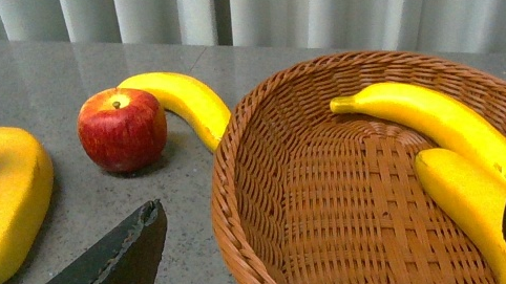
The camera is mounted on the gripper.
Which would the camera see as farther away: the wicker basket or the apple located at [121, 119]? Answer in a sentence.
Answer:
Measured from the camera, the farther of the wicker basket and the apple located at [121, 119] is the apple.
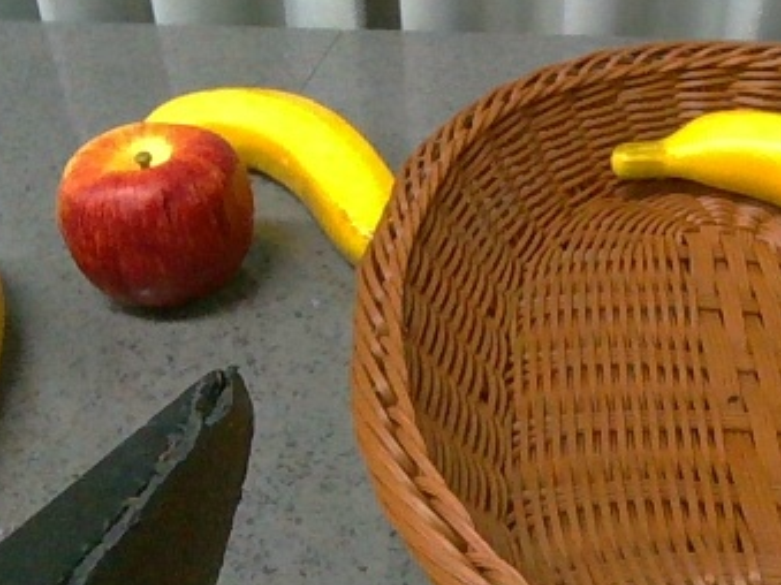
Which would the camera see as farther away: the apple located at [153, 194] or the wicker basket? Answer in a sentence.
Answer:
Measured from the camera, the farther of the apple located at [153, 194] and the wicker basket is the apple.
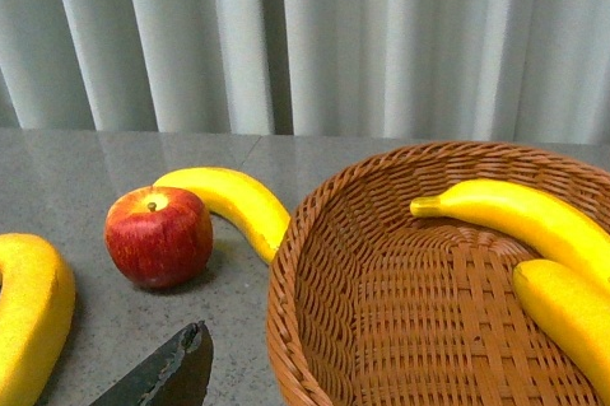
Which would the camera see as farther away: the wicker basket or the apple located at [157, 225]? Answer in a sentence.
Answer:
Measured from the camera, the farther of the wicker basket and the apple located at [157, 225] is the apple.
